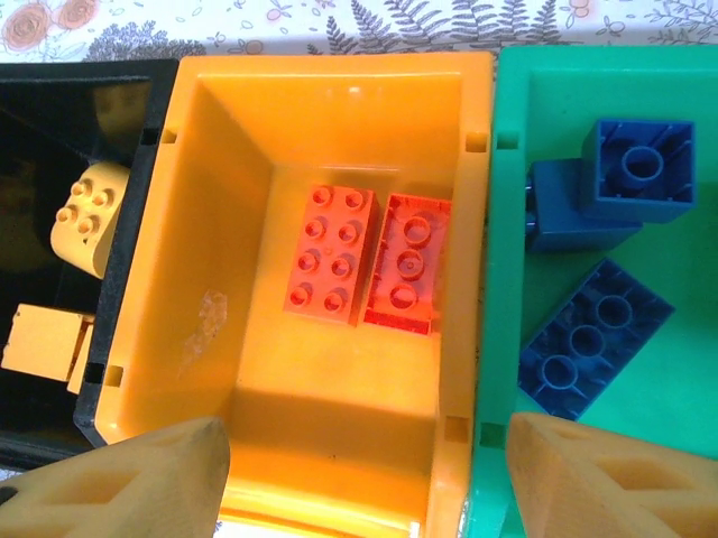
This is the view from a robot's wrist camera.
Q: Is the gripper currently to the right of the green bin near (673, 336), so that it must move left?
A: No.
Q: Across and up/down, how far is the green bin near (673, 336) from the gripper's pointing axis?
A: It's 132mm right and 33mm down in the gripper's frame.
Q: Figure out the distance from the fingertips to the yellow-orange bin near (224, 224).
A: My estimate: 130mm.
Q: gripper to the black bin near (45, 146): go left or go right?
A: Left, judging by the image.
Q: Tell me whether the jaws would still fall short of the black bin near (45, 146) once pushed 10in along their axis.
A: No.
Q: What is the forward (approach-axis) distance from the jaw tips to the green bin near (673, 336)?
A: Approximately 85mm.
